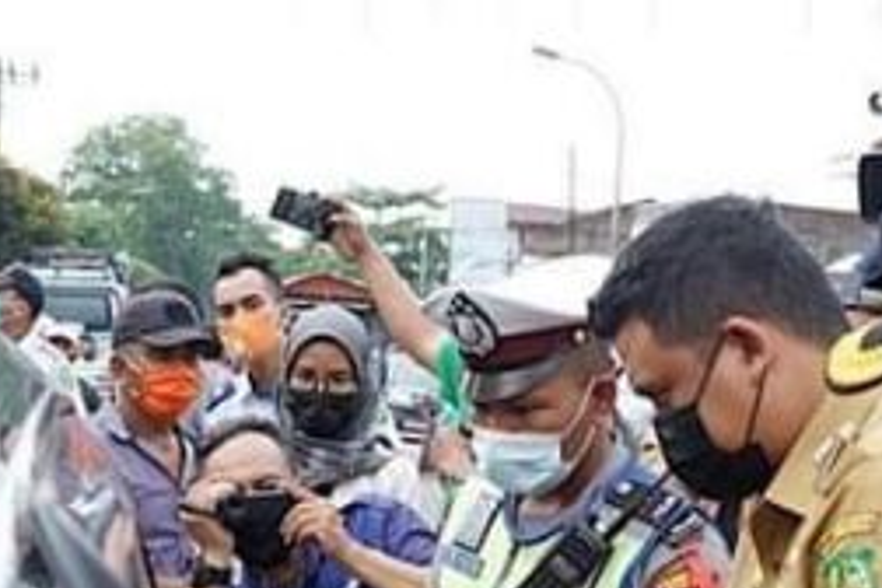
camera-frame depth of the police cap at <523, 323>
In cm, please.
432 centimetres or so.
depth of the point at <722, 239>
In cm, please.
372 centimetres or so.
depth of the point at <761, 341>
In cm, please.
369 centimetres or so.
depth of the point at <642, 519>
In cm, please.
422 centimetres or so.
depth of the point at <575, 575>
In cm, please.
421 centimetres or so.
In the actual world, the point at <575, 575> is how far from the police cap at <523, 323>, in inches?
I'd say 13 inches.
